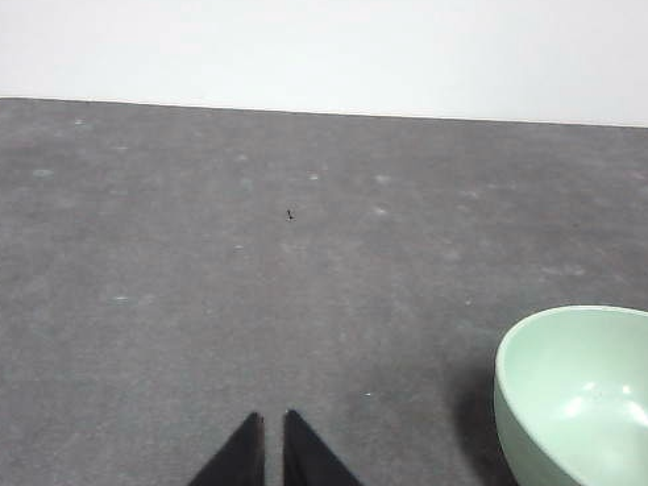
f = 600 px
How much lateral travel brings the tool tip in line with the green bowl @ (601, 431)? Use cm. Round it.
It's 15 cm right.

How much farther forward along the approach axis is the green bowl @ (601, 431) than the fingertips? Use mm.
139 mm along the approach axis.

